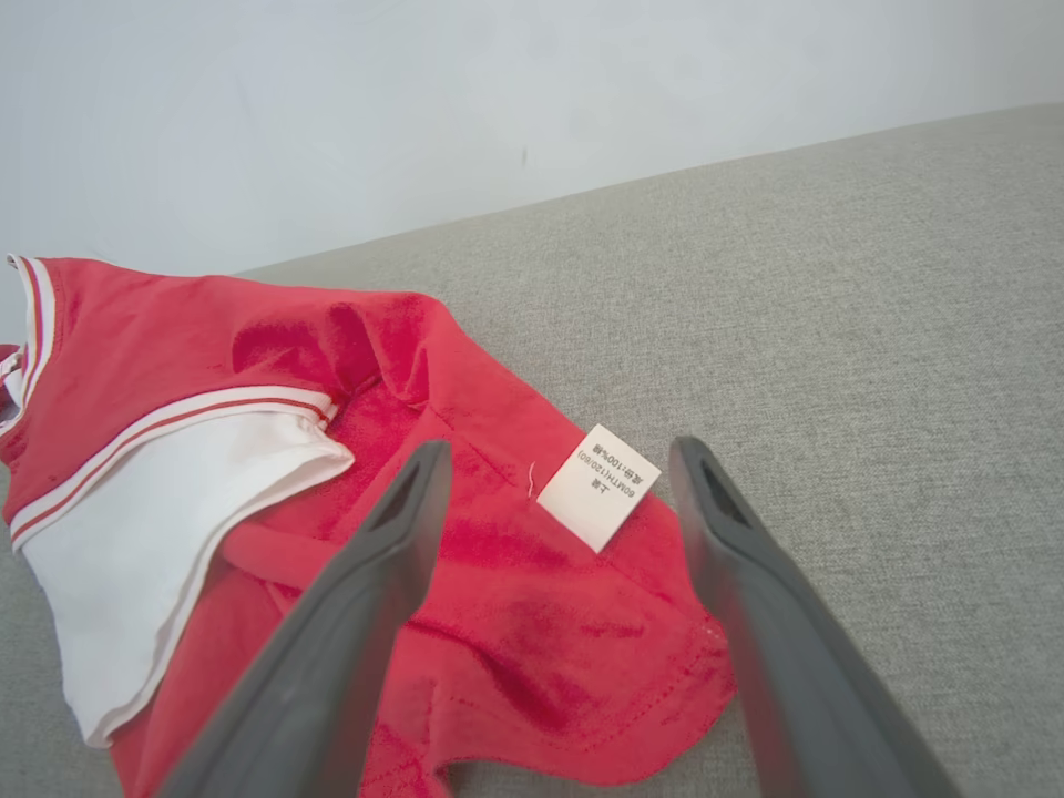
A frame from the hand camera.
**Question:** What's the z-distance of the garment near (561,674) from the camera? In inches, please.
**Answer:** roughly 5.4 inches

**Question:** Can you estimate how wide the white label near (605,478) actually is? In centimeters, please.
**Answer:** roughly 2.6 centimeters

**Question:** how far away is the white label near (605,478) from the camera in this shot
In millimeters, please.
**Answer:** roughly 171 millimeters

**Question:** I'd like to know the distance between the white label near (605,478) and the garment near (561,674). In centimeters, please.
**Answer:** roughly 6.0 centimeters

